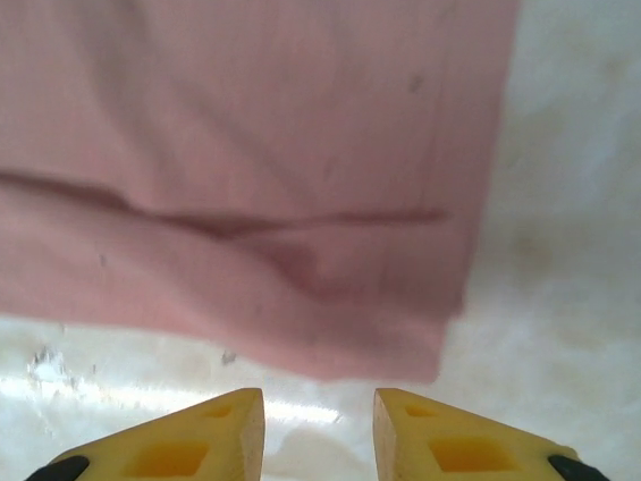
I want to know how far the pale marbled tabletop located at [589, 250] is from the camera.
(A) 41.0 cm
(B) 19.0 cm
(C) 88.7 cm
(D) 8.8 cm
(B) 19.0 cm
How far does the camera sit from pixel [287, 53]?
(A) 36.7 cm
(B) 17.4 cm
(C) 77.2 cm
(B) 17.4 cm
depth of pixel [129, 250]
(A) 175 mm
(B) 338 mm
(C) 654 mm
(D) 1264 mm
(A) 175 mm
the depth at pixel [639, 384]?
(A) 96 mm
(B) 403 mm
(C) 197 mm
(C) 197 mm
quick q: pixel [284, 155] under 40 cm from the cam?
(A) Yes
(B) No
(A) Yes
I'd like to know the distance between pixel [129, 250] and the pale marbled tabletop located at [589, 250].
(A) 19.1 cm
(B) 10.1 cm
(A) 19.1 cm
